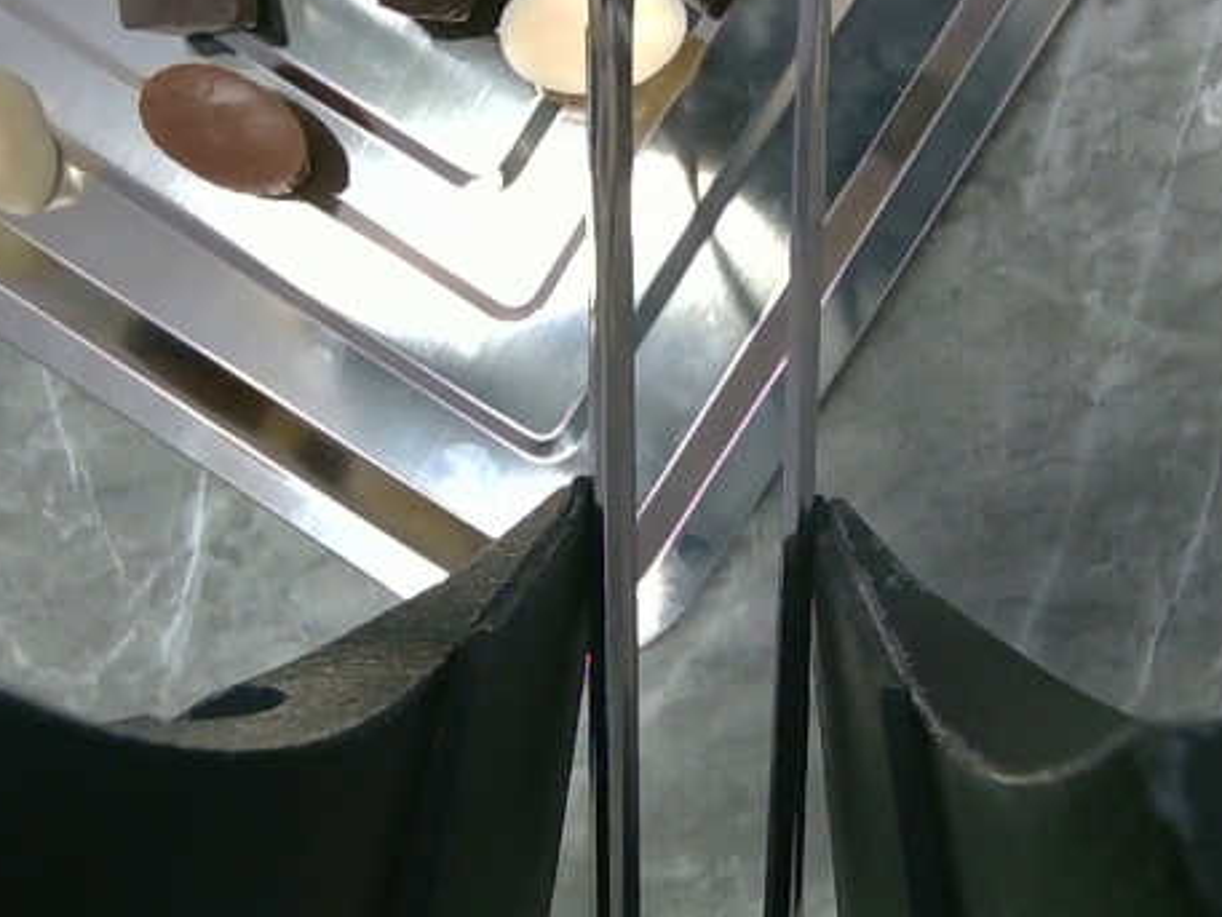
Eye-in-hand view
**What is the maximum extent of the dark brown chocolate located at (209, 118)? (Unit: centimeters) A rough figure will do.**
Looks like 4 centimeters.

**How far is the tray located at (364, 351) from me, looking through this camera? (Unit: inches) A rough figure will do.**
I'd say 10 inches.

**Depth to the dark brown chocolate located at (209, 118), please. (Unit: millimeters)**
That's 228 millimeters.

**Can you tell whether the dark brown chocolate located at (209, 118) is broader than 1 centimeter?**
Yes.

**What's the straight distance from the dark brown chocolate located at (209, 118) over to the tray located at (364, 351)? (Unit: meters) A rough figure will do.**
That's roughly 0.06 meters.

